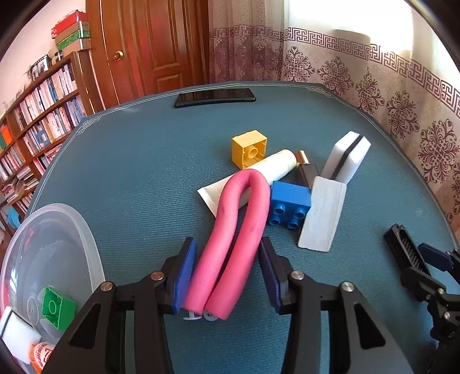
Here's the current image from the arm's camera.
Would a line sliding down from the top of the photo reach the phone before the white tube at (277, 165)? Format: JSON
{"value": "yes"}

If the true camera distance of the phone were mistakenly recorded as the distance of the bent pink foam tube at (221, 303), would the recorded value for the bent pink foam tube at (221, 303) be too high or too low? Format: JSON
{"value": "too high"}

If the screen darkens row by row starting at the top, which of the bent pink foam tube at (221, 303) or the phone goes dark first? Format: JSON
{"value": "the phone"}

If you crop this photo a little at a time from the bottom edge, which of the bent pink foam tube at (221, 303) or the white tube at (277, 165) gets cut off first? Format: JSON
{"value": "the bent pink foam tube"}

